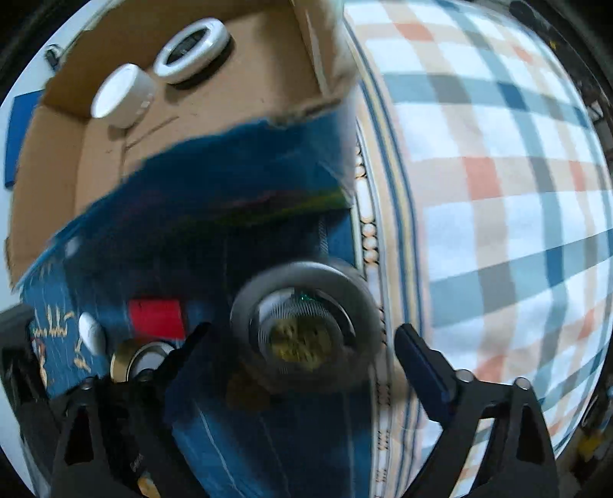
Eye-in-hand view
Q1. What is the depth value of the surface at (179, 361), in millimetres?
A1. 81

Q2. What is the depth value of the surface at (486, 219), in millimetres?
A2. 120

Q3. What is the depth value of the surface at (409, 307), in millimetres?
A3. 134

